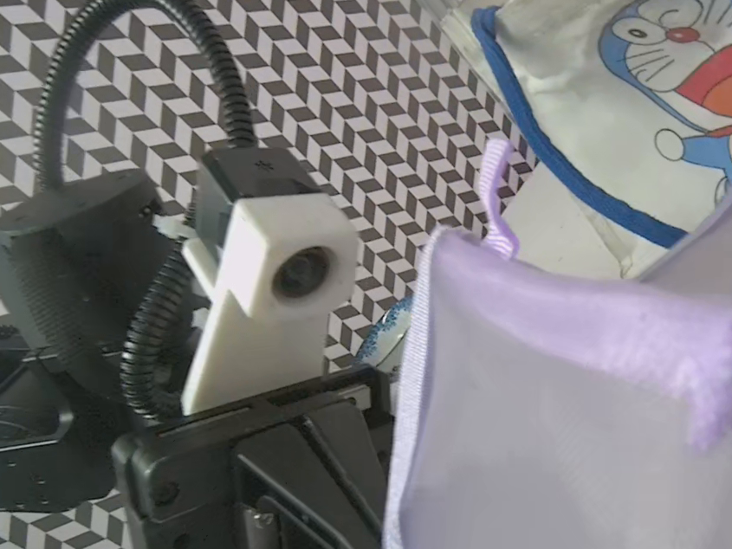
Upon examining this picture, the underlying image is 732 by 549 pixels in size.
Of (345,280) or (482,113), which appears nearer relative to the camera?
(345,280)

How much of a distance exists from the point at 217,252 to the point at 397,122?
67.4 cm

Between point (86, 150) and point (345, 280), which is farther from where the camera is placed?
point (86, 150)

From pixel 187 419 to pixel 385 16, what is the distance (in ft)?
2.406

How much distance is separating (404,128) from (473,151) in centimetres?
10.9

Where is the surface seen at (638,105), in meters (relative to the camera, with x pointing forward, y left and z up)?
(0.328, -0.159, 0.091)

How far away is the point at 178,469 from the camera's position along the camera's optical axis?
17.7 centimetres

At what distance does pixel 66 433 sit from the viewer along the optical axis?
254 mm

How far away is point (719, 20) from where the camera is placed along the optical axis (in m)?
0.260

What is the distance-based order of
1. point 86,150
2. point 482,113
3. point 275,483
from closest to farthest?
point 275,483 < point 86,150 < point 482,113

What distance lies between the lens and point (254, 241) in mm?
160

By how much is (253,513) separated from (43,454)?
12.2 centimetres

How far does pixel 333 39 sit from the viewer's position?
799 mm

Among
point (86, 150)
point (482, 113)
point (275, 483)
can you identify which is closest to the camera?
point (275, 483)

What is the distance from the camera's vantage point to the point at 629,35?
29.4cm

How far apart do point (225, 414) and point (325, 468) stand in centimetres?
3.9

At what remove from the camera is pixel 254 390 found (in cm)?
20.4

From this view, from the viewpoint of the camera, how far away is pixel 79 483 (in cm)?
26.2

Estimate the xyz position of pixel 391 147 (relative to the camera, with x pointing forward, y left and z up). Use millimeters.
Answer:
(818, -45, 156)

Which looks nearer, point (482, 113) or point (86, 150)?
point (86, 150)

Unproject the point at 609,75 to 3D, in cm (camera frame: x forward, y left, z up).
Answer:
(32.3, -13.9, 10.3)

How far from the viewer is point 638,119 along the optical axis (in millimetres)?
334

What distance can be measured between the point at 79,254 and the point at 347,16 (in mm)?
665
